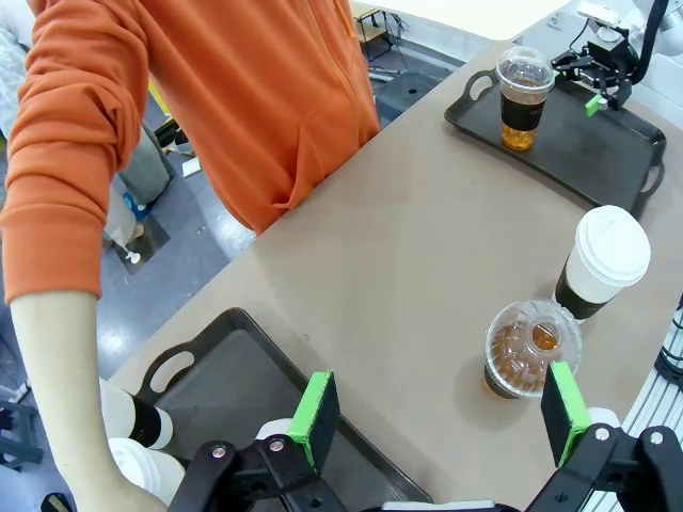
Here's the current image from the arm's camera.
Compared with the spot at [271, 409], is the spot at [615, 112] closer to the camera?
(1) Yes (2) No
2
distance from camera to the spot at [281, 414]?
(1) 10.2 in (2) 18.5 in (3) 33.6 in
2
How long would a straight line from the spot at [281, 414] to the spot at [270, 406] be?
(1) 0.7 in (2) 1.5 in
1
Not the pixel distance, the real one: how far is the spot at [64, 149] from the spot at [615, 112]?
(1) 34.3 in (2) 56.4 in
1
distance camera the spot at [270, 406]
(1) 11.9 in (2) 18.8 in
2
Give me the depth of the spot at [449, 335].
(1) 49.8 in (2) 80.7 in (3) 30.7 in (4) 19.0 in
4
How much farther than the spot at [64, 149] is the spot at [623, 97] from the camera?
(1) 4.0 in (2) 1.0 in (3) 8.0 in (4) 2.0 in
3
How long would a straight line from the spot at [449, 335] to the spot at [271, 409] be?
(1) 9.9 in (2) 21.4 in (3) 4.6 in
1
